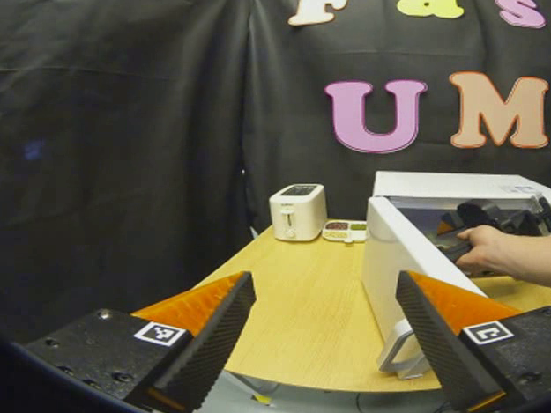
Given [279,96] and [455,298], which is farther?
[279,96]

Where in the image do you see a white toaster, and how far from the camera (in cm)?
(298, 211), 73.1 cm

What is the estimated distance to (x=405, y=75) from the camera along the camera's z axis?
2.283 ft

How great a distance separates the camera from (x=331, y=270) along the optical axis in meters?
0.593

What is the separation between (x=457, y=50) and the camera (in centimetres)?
59.7

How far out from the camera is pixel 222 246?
3.244 feet

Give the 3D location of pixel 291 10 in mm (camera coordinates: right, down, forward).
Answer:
(21, -756, 740)

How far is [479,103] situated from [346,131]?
0.445 meters

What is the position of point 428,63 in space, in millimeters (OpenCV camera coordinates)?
(454, -488, 652)

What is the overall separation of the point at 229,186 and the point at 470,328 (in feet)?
3.074

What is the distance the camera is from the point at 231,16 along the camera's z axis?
762mm

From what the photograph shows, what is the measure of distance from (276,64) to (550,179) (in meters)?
1.031

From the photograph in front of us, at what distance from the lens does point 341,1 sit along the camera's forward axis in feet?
2.187

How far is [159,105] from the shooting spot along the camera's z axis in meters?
0.676

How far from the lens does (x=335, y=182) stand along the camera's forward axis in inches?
36.43

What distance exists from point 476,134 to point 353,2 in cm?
63.7

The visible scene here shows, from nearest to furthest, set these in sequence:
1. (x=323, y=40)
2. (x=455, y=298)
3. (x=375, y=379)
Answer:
(x=455, y=298) < (x=375, y=379) < (x=323, y=40)

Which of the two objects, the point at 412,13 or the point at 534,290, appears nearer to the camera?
the point at 534,290

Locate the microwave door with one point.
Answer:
(396, 269)
